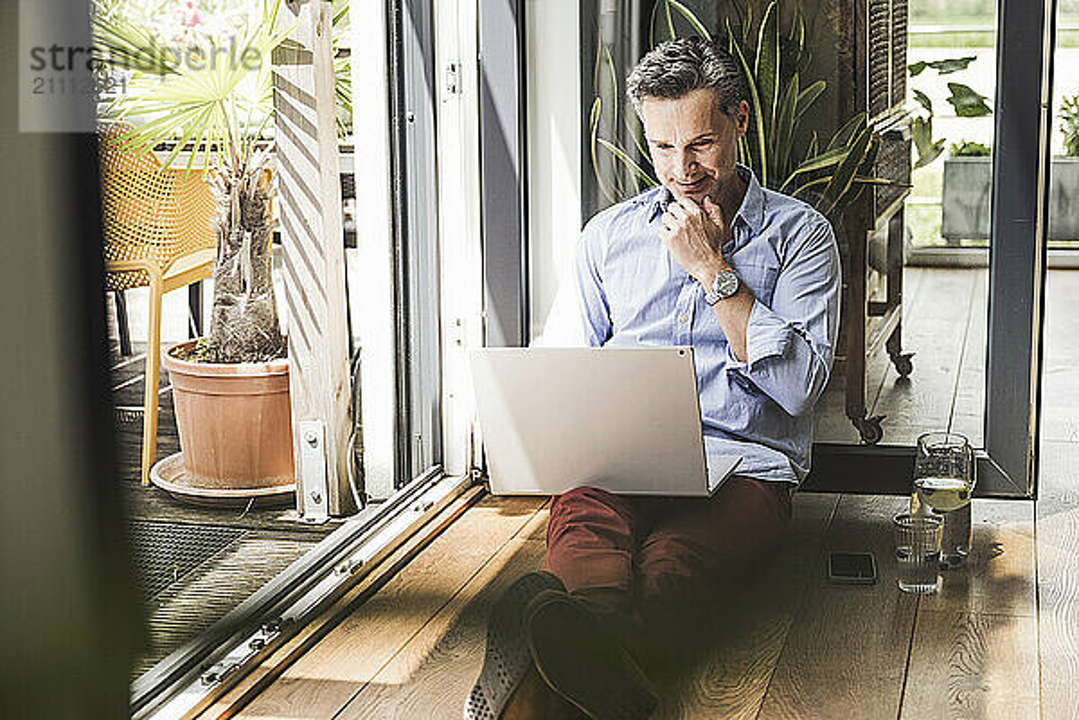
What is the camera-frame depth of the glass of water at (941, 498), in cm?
301.2
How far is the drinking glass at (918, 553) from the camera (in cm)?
295.3
